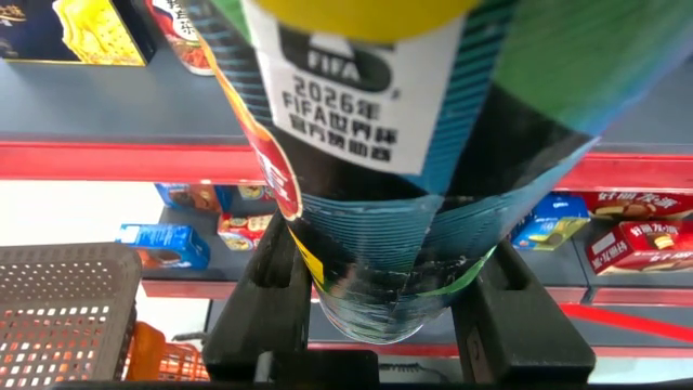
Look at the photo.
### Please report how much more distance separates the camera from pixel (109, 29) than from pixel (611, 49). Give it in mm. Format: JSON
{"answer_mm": 299}

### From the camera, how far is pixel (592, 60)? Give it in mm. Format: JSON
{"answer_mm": 35}

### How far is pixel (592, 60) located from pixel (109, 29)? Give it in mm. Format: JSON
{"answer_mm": 416}

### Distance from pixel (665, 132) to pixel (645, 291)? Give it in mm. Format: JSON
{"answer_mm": 484}

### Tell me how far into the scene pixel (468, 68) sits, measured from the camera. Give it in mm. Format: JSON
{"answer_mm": 35}

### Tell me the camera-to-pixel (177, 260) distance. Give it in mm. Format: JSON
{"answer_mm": 644}

